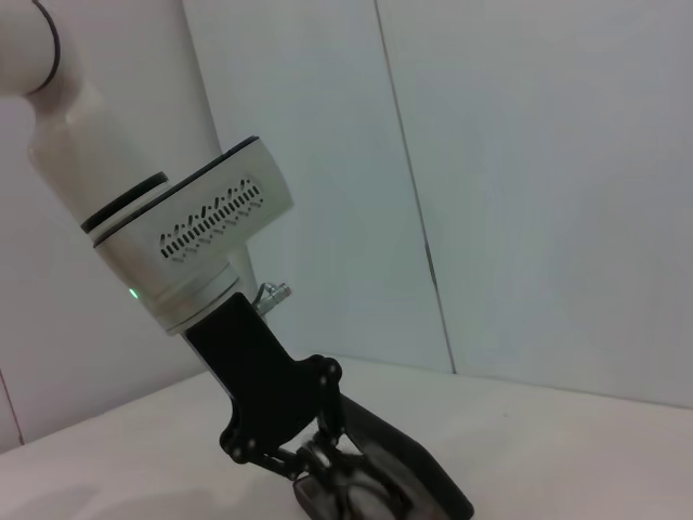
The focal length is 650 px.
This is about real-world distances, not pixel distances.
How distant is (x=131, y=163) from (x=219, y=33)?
641 millimetres

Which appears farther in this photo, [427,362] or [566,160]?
[427,362]

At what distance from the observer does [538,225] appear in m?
0.611

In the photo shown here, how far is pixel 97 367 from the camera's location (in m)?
0.952

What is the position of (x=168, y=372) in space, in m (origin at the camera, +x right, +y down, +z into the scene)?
(-0.285, 0.168, 1.010)

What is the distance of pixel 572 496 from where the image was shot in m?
0.474

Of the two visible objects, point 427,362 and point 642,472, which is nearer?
point 642,472

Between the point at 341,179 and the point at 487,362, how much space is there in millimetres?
290

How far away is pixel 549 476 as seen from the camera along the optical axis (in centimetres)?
50.6

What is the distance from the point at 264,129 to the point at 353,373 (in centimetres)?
36.6

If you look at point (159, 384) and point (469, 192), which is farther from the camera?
point (159, 384)

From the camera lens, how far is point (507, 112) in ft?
1.983

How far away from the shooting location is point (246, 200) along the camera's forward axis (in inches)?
15.47

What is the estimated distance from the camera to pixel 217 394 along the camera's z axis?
0.894m

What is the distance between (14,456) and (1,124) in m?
0.434

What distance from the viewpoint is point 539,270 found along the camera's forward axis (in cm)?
62.4

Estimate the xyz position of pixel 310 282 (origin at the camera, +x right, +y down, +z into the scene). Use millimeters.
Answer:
(-64, 28, 947)
